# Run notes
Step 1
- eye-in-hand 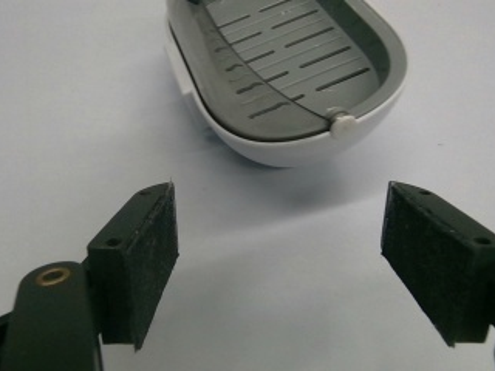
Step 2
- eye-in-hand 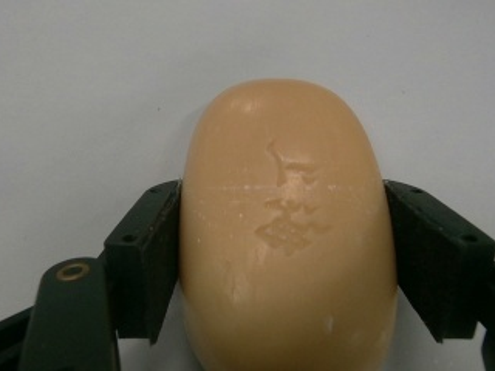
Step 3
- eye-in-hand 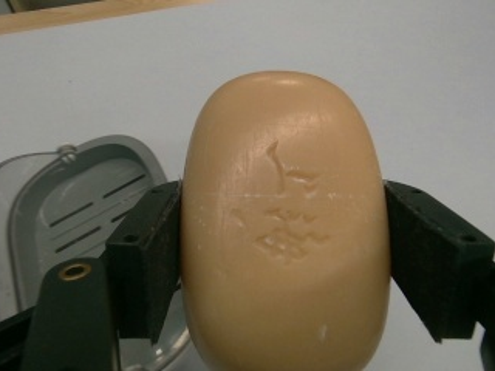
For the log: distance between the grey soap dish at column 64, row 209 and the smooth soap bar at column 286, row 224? roughly 15.0 cm
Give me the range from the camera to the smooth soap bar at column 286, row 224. 7.7 cm from the camera.
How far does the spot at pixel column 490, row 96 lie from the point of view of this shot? 32.0 cm or so.
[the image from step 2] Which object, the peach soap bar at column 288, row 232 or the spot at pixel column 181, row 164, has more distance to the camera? The spot at pixel column 181, row 164 sits farther back.
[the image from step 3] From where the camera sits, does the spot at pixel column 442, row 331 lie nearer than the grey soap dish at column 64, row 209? yes
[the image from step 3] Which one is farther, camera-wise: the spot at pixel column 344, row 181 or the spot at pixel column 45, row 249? Farther: the spot at pixel column 45, row 249
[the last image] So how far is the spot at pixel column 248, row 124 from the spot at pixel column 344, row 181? It comes to 2.7 cm.
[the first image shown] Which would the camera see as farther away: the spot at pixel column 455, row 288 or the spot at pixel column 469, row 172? the spot at pixel column 469, row 172
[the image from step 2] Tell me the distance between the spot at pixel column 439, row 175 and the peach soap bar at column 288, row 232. I'd say 7.3 cm.
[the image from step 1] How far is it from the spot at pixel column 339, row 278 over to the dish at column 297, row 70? Close to 9.3 cm.
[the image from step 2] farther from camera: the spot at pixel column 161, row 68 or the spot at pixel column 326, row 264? Looks like the spot at pixel column 161, row 68.
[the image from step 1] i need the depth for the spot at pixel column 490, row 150 18.0 cm.
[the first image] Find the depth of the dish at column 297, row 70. 15.1 cm from the camera.
